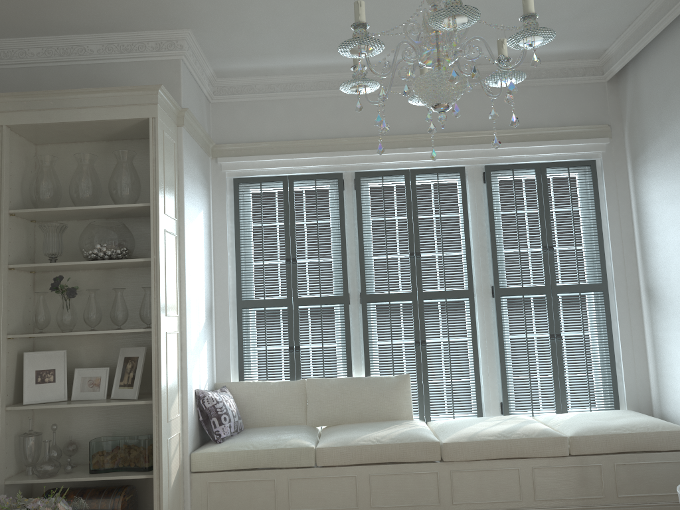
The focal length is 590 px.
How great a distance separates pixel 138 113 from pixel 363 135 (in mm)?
1827

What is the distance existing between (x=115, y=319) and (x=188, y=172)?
108 cm

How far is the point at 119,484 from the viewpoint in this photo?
3619 mm

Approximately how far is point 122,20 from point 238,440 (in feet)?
9.15

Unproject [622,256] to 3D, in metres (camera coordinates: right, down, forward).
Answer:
(2.17, 0.01, 4.53)

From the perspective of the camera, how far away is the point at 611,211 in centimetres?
457

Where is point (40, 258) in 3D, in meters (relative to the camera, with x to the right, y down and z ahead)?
(-1.92, 0.02, 3.79)

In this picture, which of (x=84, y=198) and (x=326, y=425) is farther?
(x=326, y=425)

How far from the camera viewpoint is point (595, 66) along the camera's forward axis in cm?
467

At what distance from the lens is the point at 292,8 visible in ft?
12.1

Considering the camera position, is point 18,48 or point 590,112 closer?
point 18,48

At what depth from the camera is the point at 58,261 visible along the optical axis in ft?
12.4

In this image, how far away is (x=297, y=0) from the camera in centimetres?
360

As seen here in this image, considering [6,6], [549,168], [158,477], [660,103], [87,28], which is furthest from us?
[549,168]

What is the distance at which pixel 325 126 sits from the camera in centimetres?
469

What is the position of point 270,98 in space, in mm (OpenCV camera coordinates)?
(-556, -1252, 4715)

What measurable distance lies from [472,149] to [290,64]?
155cm

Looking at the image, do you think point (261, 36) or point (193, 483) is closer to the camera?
point (193, 483)

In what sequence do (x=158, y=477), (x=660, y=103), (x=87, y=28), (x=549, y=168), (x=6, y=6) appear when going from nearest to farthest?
(x=158, y=477)
(x=6, y=6)
(x=87, y=28)
(x=660, y=103)
(x=549, y=168)

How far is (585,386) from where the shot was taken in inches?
174

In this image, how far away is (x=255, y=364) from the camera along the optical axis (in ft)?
14.7

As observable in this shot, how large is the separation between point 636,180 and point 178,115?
133 inches

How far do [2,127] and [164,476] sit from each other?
2245mm
